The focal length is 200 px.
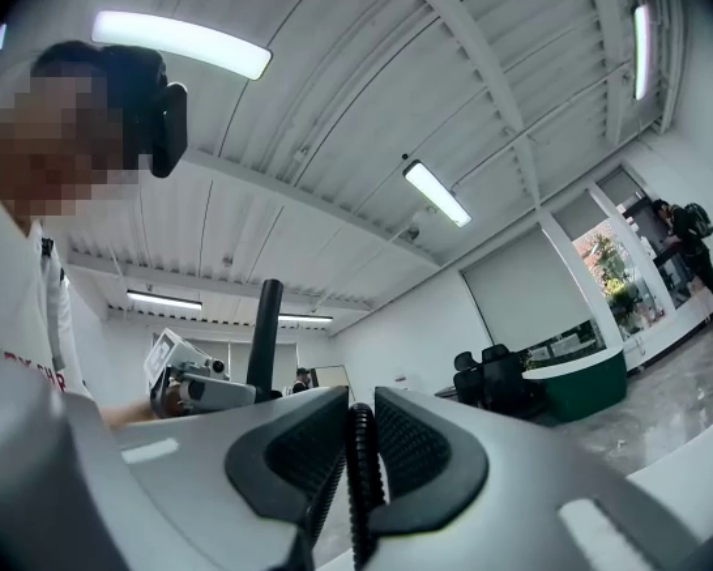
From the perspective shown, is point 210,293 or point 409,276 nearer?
point 210,293

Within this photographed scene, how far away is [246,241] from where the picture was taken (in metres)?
2.192

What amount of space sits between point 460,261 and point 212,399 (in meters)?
3.794

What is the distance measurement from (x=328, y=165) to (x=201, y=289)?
8.174 feet

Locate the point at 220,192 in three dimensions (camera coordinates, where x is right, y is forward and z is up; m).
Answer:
(-1.301, 1.568, 0.885)

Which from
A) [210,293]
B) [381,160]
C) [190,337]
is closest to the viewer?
[381,160]

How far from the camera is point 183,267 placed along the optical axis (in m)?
2.242

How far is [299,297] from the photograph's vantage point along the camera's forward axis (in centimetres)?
353.2

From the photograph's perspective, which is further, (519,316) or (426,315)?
(426,315)

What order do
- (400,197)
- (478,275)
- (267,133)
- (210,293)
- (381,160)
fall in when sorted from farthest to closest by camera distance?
1. (478,275)
2. (210,293)
3. (400,197)
4. (381,160)
5. (267,133)

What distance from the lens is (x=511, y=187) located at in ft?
7.018

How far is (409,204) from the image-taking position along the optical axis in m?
2.224

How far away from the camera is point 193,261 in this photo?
223.4cm

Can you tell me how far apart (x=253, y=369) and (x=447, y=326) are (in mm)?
3582

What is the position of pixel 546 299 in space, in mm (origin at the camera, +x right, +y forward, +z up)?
(2819, 2192, -197)

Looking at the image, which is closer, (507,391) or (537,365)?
(507,391)

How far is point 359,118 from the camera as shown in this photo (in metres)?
1.295

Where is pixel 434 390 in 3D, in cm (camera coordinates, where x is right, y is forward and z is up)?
(139.1, 311.3, -188.4)

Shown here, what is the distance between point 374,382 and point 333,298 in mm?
2131

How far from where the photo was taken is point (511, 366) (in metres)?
1.805

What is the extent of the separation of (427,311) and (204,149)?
3.900 meters

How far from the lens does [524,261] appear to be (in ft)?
8.279

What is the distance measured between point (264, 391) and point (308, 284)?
3271 mm
